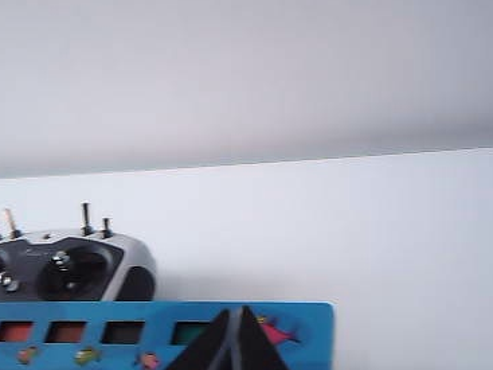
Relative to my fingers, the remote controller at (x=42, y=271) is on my left.
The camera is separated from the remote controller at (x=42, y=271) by seventeen inches.
